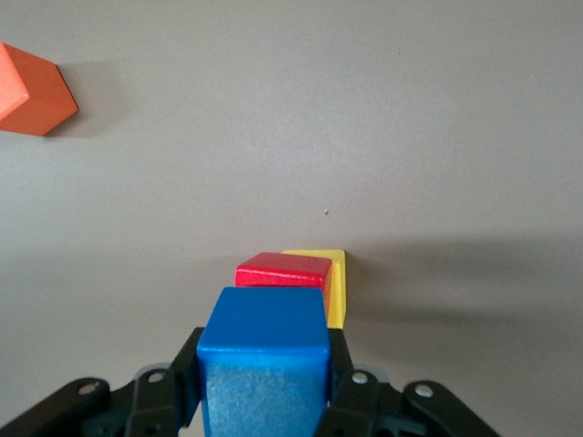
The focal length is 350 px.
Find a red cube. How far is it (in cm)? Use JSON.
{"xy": [268, 269], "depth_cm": 19.4}
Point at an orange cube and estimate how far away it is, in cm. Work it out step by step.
Position in the image: (37, 102)
Endpoints: (39, 57), (39, 135)
Apparent size = 135 - 57 = 78 px
Actual size ≈ 6.5 cm
Distance = focal length · actual size / apparent size = 350 · 6.5 / 78 = 29.2 cm
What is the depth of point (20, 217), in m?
0.342
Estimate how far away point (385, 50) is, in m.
0.259
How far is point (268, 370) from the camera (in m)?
0.134
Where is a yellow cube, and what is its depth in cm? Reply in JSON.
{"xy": [337, 309], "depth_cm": 23.2}
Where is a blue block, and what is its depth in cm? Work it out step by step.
Position in the image: (264, 343)
Endpoints: (199, 362), (328, 362)
Apparent size = 328 - 199 = 129 px
Actual size ≈ 4.8 cm
Distance = focal length · actual size / apparent size = 350 · 4.8 / 129 = 13.0 cm
